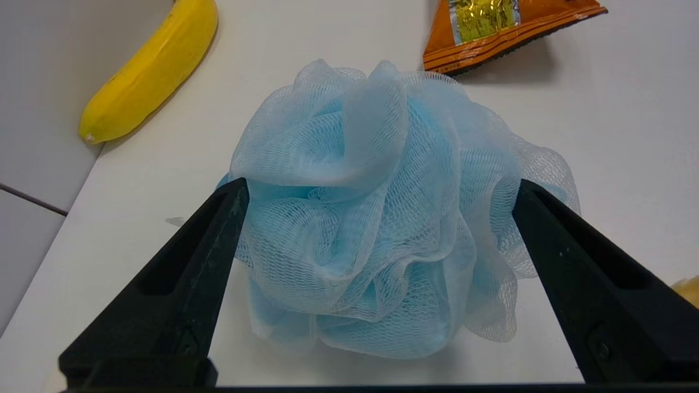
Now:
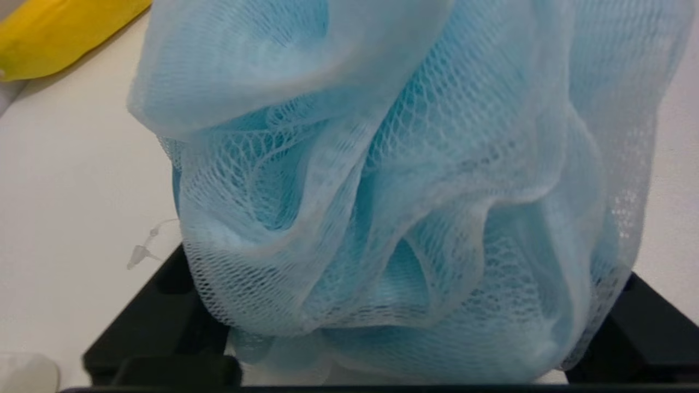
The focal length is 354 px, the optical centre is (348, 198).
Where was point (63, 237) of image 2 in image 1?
hidden
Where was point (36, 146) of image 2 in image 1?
[120, 193]
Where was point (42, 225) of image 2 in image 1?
[135, 253]
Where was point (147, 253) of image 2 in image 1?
hidden
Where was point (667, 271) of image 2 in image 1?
hidden
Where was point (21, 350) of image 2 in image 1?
hidden
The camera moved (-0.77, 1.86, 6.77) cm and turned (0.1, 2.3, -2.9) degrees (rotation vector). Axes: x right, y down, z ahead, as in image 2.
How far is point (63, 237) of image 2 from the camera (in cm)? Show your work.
Match in image 1: hidden, so can't triangulate
Depth by eye ≈ 18.2 cm
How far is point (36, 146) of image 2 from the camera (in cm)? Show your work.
Match in image 1: (120, 193)
Lens distortion: small
Corrected for the turn = (120, 193) rotated by (-0.1, -2.3, 2.9) degrees = (100, 181)
Disparity in x = 100 - 36 = 64 px
Pixels from centre = 100 - 348 = -248 px
Depth = (focal length · move right - pixels from centre · move ahead) / disparity = (354 · (-0.77) - (-248) · 6.77) / 64 = (-272.58 - (-1678.96)) / 64 = 1406.38 / 64 = 22.0 cm
